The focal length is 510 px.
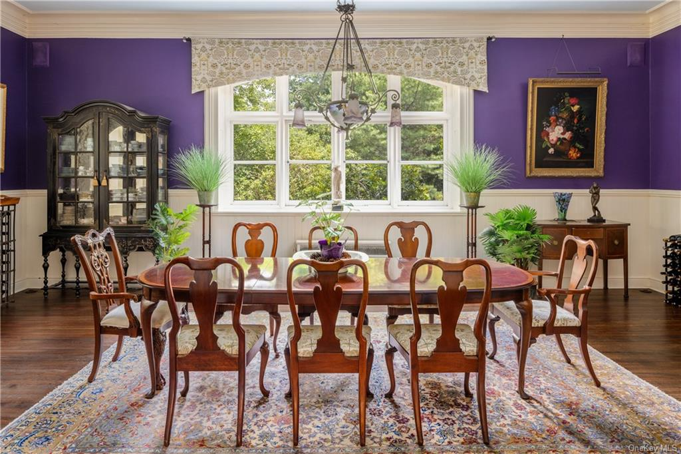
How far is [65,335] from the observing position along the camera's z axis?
12.9ft

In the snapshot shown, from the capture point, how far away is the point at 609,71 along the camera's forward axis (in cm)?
563

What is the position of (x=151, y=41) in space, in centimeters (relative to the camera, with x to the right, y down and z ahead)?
(-208, -205, 561)

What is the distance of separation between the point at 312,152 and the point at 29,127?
10.3 feet

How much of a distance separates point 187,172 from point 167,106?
0.85 meters

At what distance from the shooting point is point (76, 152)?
523cm

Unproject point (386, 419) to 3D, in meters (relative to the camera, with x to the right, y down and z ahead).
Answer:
(0.23, 0.97, 2.56)

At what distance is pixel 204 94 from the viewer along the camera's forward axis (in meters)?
5.62

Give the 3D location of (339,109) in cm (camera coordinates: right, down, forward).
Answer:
(-1, -66, 287)

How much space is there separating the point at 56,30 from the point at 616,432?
6.29 m

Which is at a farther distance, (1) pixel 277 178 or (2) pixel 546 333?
(1) pixel 277 178

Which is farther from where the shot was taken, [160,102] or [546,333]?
[160,102]

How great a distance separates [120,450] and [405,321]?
8.83 feet

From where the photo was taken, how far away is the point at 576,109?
18.3 feet

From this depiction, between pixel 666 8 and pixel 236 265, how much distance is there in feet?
18.0

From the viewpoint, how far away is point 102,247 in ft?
10.6

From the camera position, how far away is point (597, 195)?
5.39 m

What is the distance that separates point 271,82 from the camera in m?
5.81

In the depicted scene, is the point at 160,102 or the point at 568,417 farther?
the point at 160,102

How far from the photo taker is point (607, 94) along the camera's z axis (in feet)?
18.4

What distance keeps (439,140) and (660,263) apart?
276 centimetres
